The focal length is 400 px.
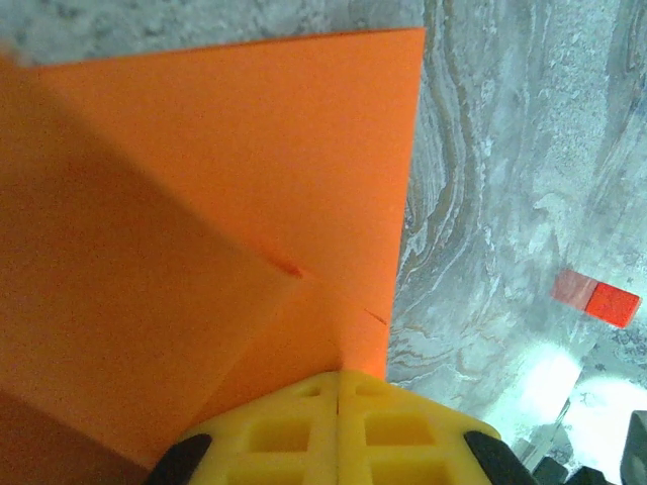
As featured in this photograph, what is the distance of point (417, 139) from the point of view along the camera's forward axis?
0.264 ft

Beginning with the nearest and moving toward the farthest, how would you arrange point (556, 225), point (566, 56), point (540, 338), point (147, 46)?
1. point (147, 46)
2. point (566, 56)
3. point (556, 225)
4. point (540, 338)

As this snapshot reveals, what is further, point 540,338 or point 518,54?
point 540,338

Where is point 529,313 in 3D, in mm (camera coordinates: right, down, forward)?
(104, 37, 204)

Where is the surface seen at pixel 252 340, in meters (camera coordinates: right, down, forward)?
(-0.013, 0.017, 0.068)

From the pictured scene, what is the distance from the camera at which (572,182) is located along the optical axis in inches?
6.66

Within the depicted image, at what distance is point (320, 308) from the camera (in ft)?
0.255

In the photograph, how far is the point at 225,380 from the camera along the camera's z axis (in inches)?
2.64

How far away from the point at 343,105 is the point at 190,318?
4.0 centimetres

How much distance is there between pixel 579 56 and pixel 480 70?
0.200 feet

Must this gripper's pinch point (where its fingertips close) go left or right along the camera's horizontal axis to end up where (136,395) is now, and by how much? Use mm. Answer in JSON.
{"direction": "left", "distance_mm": 29}

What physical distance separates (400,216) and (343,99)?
3.1cm

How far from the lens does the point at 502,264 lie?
14.6cm

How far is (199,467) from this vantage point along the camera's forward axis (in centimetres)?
5.5

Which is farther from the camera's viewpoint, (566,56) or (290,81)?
(566,56)

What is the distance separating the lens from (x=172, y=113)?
0.045m

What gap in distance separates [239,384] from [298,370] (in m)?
0.014

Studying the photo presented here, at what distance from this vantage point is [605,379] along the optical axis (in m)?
0.601

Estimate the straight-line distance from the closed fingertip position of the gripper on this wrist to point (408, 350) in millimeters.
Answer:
33

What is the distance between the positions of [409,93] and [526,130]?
62 millimetres

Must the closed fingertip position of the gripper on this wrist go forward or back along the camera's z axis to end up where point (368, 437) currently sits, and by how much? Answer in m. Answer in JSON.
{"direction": "back", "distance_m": 0.023}

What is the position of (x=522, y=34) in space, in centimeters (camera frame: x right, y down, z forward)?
(4.6, -5.0, 9.4)

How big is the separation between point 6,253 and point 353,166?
4.9 centimetres

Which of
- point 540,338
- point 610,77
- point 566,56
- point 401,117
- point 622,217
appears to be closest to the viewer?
point 401,117

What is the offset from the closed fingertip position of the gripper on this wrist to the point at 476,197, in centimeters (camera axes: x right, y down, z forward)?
(4.0, -4.8, 1.7)

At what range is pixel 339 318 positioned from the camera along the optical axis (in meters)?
0.083

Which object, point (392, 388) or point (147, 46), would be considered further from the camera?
point (392, 388)
